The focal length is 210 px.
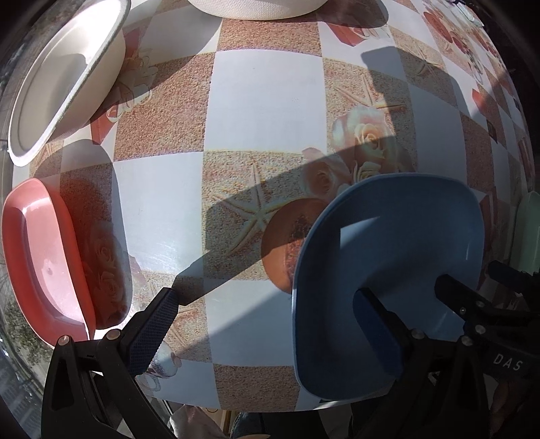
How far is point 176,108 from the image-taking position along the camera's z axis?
7.4 centimetres

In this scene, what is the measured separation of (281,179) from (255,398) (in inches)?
4.98

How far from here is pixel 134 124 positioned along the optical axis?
0.075 metres

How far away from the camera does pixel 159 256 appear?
84 millimetres

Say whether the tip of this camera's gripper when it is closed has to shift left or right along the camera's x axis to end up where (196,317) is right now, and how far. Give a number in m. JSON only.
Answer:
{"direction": "left", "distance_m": 0.032}

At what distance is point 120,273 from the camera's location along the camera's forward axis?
0.278 feet

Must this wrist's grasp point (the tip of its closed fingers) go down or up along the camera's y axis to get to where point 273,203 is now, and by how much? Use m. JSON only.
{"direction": "up", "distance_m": 0.045}

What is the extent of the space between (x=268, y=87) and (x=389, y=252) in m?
0.095

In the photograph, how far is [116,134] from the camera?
0.075 m

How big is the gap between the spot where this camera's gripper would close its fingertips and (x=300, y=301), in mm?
46

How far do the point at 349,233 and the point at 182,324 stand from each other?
0.294 ft

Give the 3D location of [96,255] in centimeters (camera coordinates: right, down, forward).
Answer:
(-9.0, 1.3, 8.3)

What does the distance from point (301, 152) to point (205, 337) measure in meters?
0.096

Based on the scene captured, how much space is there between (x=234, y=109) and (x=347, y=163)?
0.053 meters

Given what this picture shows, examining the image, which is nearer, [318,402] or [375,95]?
[375,95]

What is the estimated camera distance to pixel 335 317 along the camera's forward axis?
0.094 meters

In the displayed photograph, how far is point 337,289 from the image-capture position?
0.091 metres

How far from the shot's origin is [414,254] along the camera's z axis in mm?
90

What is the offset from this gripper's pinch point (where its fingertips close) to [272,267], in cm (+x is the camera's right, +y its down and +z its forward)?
(0.3, -1.9, -4.5)

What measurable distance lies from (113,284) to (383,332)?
0.130m

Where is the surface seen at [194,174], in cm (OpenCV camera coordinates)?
(-2.9, -2.2, 7.9)

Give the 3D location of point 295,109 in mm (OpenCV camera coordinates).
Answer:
(13, -50, 76)

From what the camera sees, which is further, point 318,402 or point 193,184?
point 318,402

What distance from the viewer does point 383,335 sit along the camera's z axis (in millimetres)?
67
